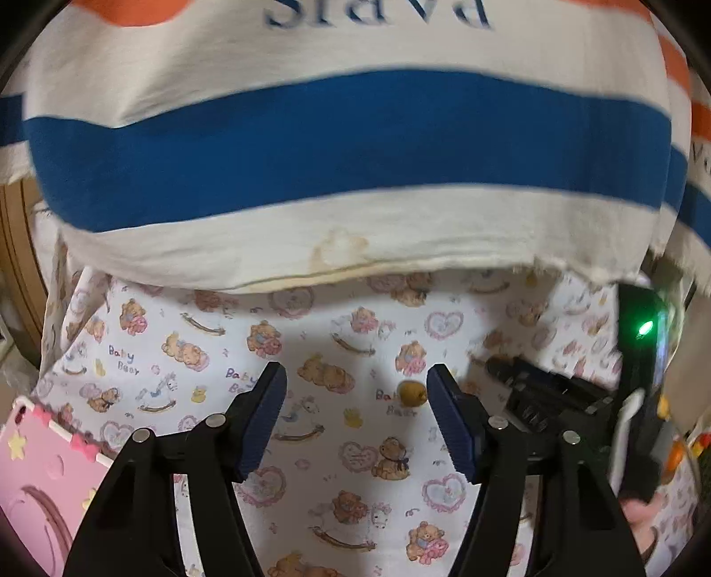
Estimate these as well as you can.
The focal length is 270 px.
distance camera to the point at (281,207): 11.8 cm
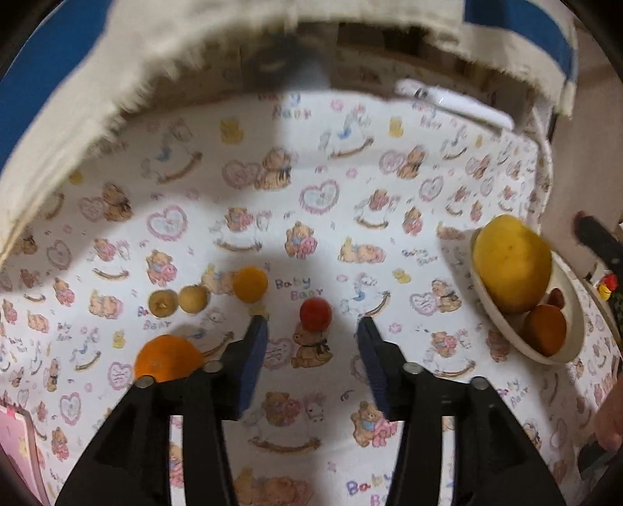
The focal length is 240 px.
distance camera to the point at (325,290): 19.9 cm
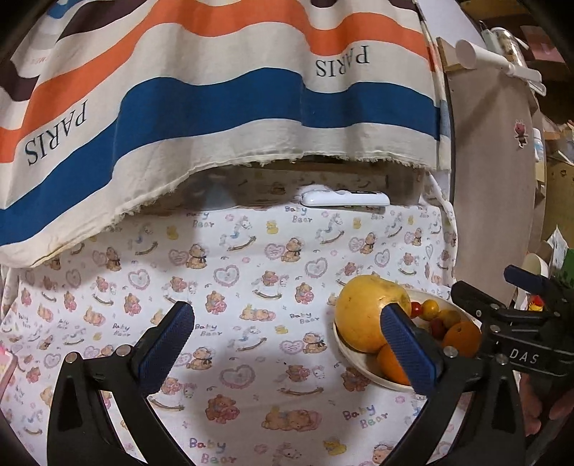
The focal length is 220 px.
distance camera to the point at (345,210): 31.5 cm
